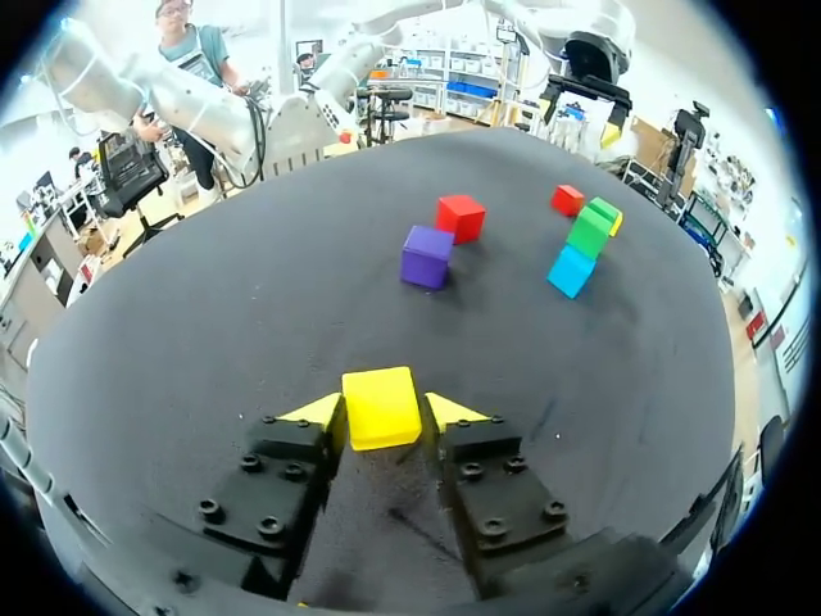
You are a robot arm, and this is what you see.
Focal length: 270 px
Which direction, right or left, is a sideways-moving arm going if it passes over the yellow cube @ 380,397 before the blue cube @ 571,270? Return JSON.
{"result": "right"}
In which direction, leftward or rightward from the camera, would a sideways sweep of the green cube @ 588,236 bring it into contact with the yellow cube @ 380,397? Return JSON.
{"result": "leftward"}
If the green cube @ 588,236 were perfectly sharp in this shot, would any blur on the yellow cube @ 380,397 come from it being behind the focus or in front of the focus? Return JSON.
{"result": "in front of the focus"}
Trimming the picture from its left side, which would disappear sooner: the red cube @ 459,217 or the green cube @ 588,236? Return JSON.
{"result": "the red cube"}
Splitting the image down the middle, would the left piece hold less or more of the blue cube @ 571,270 than the right piece? Return JSON.
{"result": "less"}
